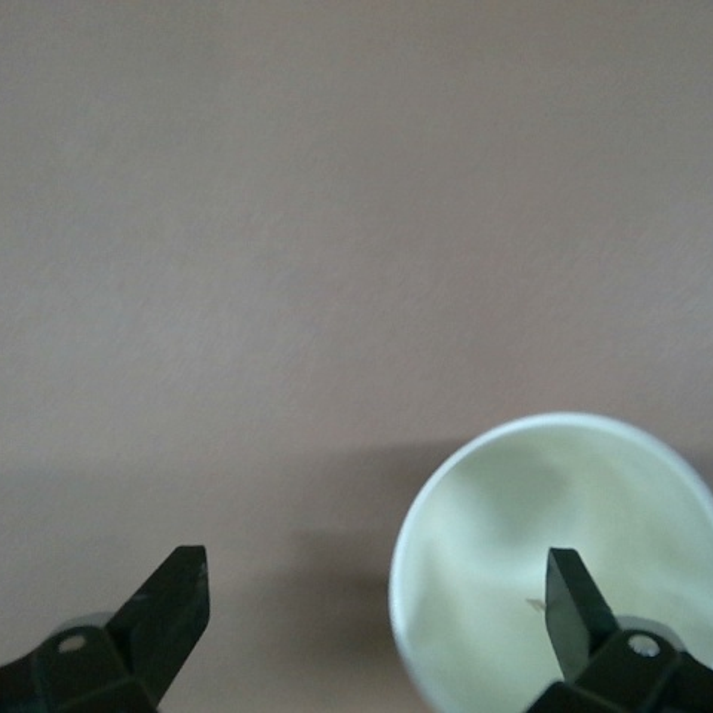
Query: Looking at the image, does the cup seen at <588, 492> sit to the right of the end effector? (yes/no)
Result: Yes.
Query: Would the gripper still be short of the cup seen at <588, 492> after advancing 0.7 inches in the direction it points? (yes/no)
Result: Yes.
